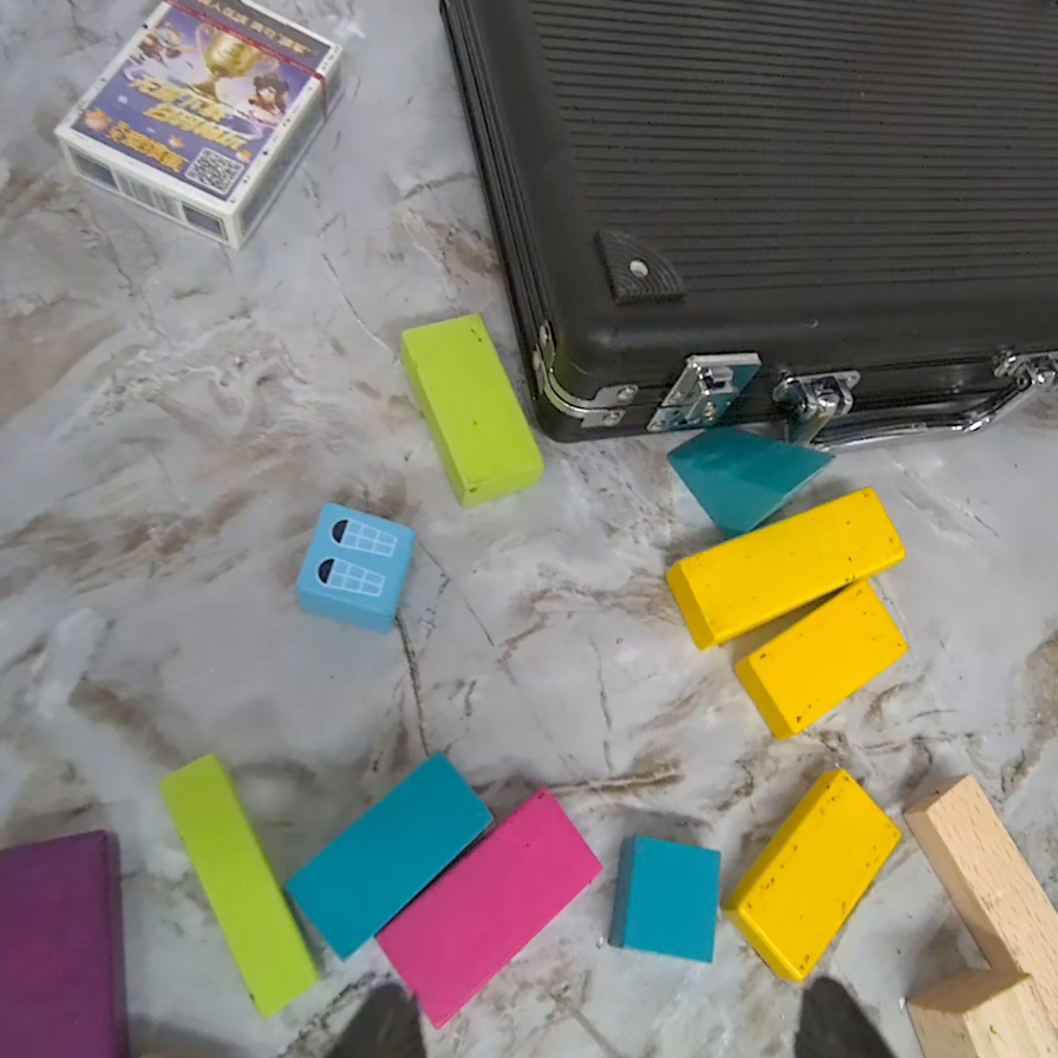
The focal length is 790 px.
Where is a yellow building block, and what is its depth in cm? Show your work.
Location: (803, 888)
Edge pixels: (759, 953), (867, 795)
Apparent size = √((867 − 759)² + (953 − 795)²) = 191 px
True size ≈ 6.0 cm
Depth = focal length × true size ÷ apparent size = 790 × 6.0 ÷ 191 = 24.8 cm
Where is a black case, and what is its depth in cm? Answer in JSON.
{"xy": [842, 220], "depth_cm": 28.4}
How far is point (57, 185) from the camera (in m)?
0.274
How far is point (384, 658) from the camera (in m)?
0.251
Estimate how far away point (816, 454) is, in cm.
27.7
